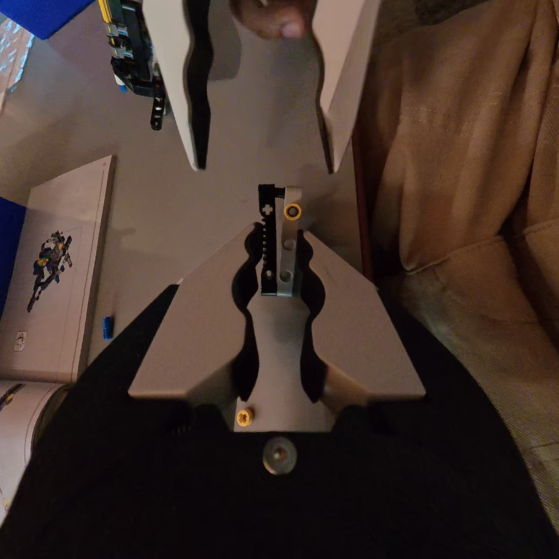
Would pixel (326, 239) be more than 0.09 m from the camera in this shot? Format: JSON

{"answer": true}

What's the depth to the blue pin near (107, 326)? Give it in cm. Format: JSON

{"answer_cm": 20.6}

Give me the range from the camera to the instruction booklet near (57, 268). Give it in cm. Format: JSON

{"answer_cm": 24.8}

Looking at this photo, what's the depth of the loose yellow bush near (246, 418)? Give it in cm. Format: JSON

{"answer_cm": 14.9}

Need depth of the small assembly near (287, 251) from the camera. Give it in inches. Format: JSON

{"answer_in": 5.3}

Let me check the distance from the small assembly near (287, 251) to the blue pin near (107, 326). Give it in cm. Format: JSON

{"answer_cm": 15.1}

